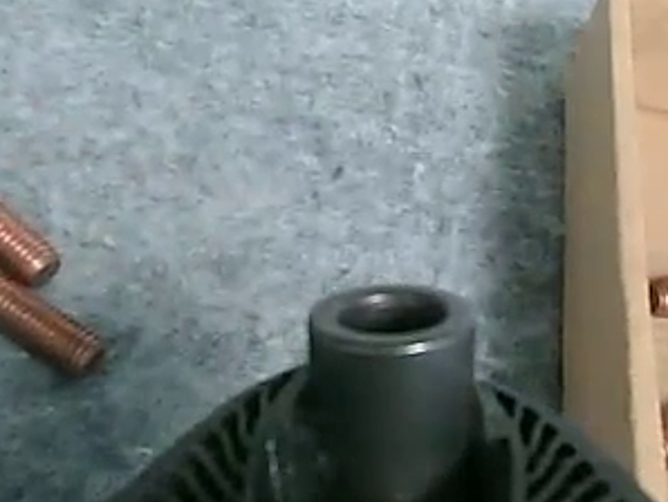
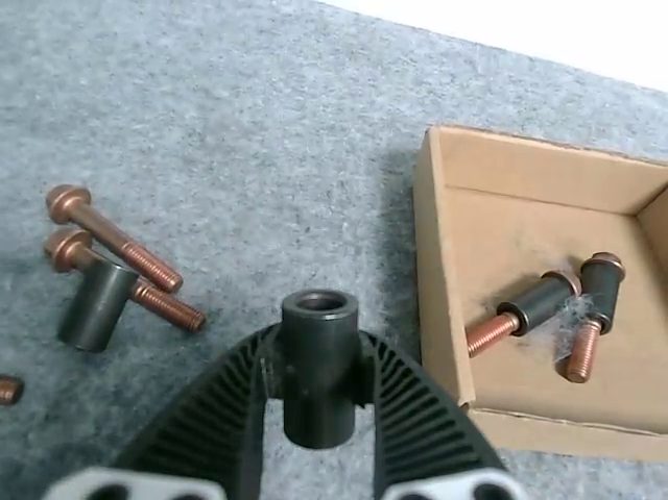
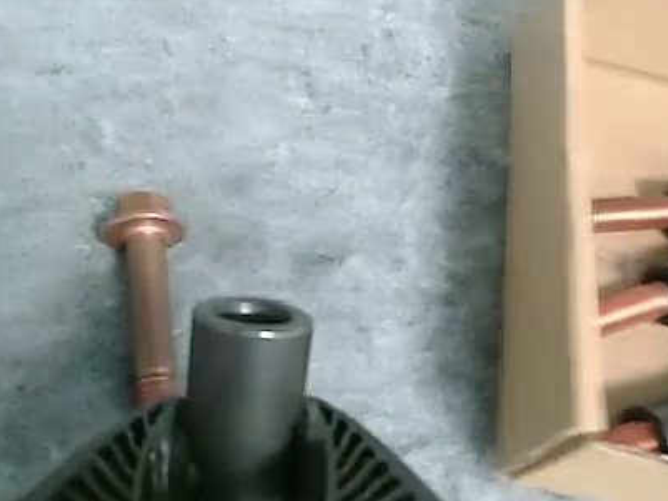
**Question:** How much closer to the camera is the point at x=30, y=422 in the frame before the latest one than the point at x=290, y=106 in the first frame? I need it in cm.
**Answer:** 8.7

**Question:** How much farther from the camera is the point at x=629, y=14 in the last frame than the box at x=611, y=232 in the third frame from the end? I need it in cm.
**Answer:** 4.1

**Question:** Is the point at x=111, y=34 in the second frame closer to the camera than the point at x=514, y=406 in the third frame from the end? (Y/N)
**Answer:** N

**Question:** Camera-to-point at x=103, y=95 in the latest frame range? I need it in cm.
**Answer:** 20.8

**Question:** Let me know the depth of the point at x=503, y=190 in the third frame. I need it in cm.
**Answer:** 22.5

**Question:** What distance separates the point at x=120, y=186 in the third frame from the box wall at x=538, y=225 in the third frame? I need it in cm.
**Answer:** 10.7

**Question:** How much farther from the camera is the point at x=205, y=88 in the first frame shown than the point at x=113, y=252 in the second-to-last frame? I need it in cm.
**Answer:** 4.2

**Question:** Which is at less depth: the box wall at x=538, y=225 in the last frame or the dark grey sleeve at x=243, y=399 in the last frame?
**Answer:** dark grey sleeve

